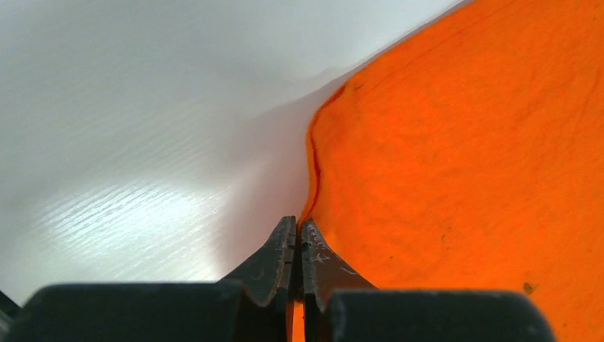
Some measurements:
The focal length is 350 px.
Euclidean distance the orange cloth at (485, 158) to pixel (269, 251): 0.23 m
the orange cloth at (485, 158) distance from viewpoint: 0.27 m
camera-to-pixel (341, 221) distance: 0.24 m
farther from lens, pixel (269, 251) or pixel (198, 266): Pixel (198, 266)
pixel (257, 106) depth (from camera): 0.20 m
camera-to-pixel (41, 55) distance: 0.16 m
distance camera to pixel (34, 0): 0.15 m
